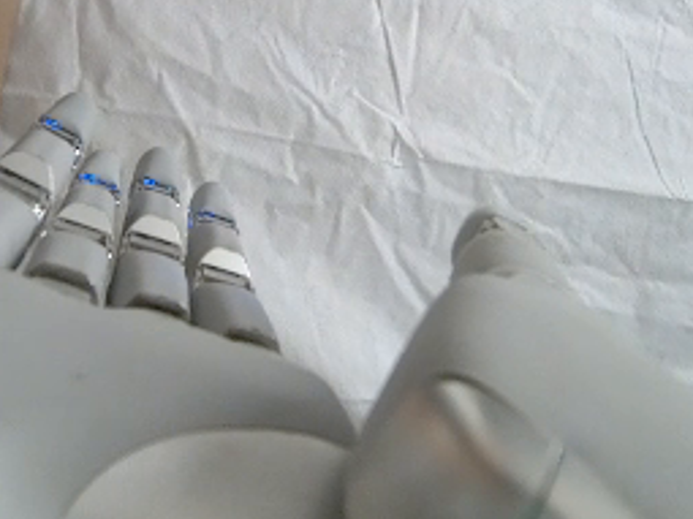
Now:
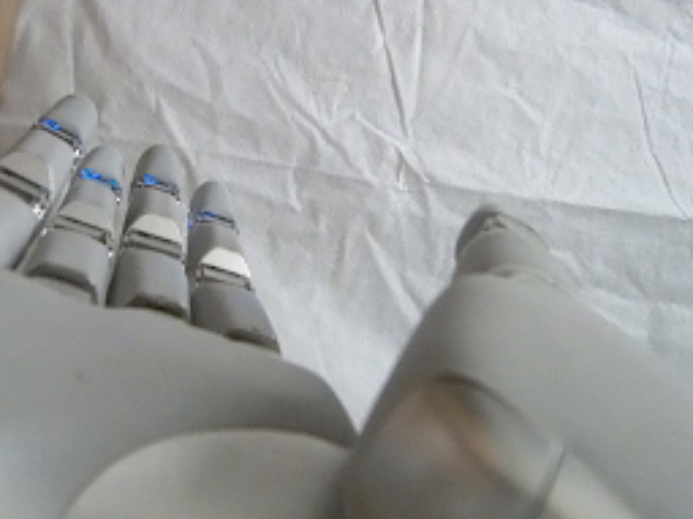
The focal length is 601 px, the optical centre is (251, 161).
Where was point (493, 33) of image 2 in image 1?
[488, 14]
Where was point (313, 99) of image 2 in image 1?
[312, 74]
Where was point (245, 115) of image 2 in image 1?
[245, 89]
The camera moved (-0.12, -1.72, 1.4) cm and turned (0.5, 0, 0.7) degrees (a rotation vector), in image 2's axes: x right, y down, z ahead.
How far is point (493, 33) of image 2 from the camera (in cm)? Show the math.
Match in image 1: (488, 14)
Lens distortion: small, but non-square pixels can throw off triangulation
Estimated depth ≈ 55.3 cm
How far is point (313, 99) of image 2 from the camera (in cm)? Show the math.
Match in image 1: (312, 74)
Lens distortion: small, but non-square pixels can throw off triangulation
Estimated depth ≈ 52.5 cm
